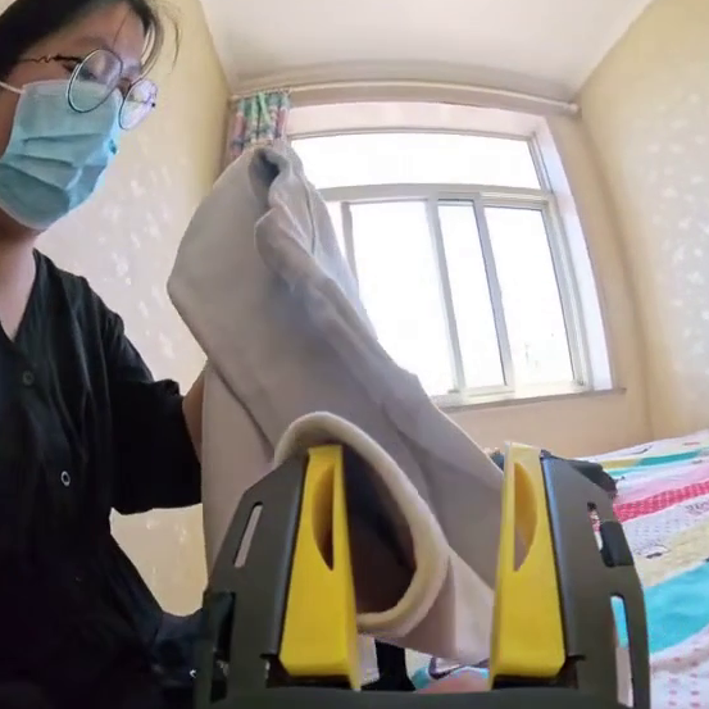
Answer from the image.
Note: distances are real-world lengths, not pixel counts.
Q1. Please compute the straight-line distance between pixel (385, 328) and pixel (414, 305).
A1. 0.24 meters.

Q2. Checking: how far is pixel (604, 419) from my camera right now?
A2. 1.83 meters.

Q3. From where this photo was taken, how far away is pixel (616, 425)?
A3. 1.82 meters.

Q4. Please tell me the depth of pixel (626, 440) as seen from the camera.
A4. 1.80 meters.

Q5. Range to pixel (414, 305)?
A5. 2.26 meters.

